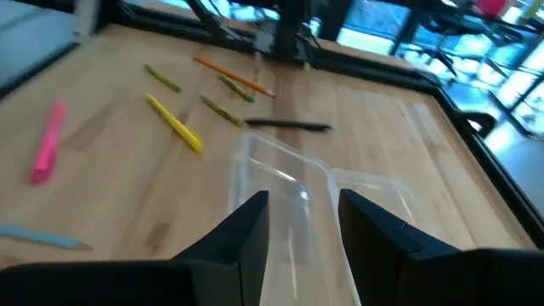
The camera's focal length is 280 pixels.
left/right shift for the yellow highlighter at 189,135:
5 in left
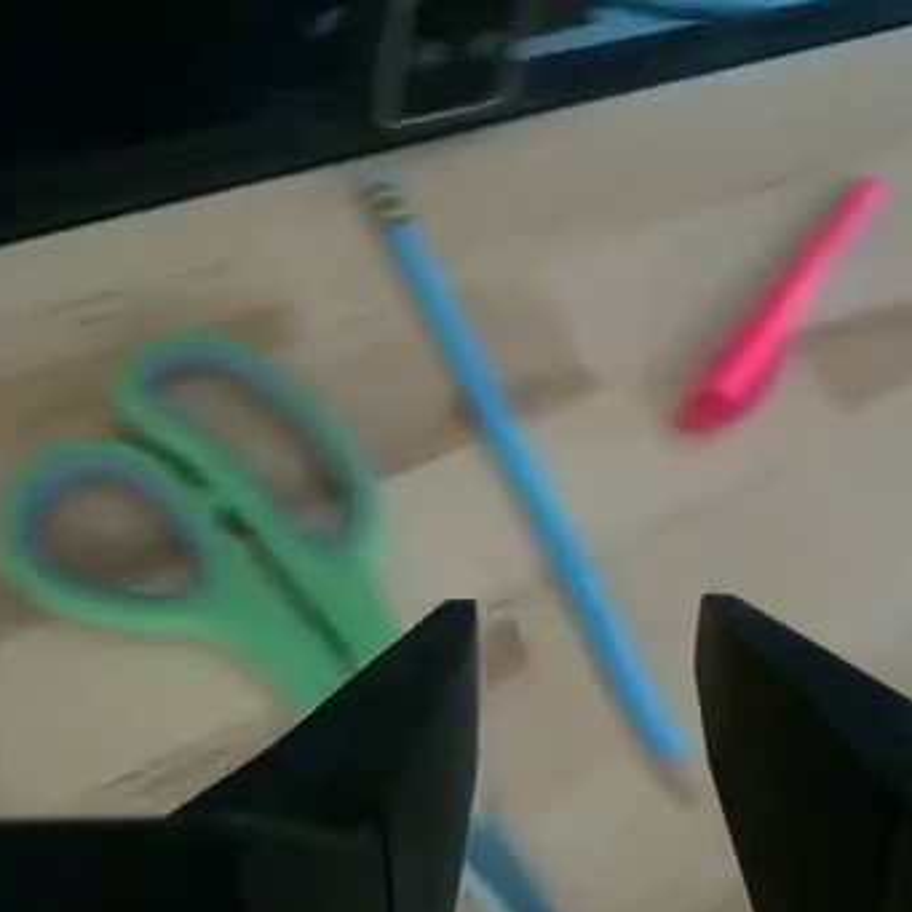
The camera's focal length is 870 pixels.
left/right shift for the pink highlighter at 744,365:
2 in right
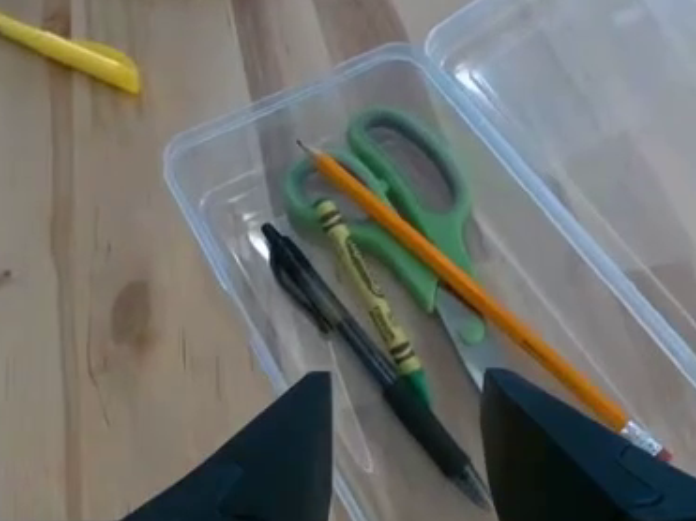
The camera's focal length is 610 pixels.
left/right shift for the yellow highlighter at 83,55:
6 in left
